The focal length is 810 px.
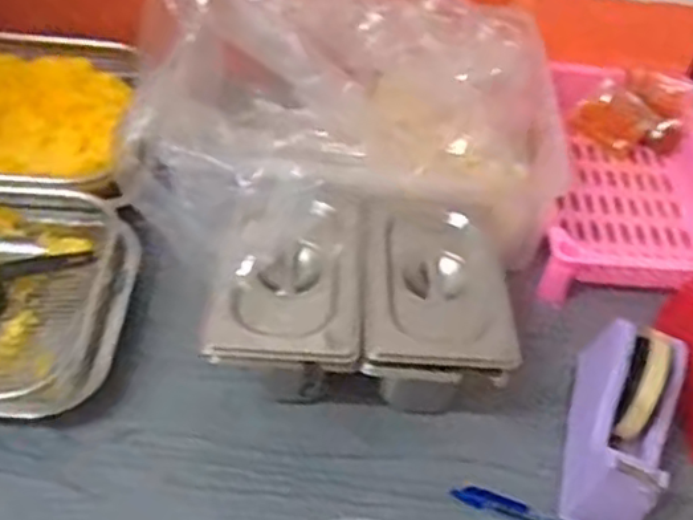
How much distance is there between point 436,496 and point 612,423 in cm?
14.7

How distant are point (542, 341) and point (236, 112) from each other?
408 millimetres

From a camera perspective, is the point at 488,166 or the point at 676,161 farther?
the point at 676,161

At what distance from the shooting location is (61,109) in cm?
80.8

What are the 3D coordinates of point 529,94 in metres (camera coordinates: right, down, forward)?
(0.168, -0.152, 0.734)

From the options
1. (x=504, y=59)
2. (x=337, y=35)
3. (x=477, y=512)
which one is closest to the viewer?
(x=477, y=512)

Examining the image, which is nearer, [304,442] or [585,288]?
[304,442]

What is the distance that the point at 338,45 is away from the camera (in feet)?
2.75

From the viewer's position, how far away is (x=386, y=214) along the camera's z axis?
26.55 inches

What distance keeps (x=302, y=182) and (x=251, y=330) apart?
0.13 m

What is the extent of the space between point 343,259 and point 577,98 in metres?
0.42

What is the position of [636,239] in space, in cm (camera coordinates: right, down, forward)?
(29.5, -2.1, 80.6)

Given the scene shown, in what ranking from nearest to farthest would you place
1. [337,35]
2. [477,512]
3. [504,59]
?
[477,512]
[504,59]
[337,35]

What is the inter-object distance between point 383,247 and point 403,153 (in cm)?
11.8

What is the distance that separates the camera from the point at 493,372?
0.59 m

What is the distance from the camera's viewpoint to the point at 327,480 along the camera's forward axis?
0.62 meters

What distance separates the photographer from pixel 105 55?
33.48 inches

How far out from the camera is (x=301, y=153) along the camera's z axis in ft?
2.28

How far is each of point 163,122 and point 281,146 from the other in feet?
0.34

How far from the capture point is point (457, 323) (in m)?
0.60

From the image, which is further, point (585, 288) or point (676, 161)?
point (676, 161)

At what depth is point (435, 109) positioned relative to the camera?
71.7 centimetres

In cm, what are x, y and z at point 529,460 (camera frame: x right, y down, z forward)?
(14.8, 16.2, 64.5)
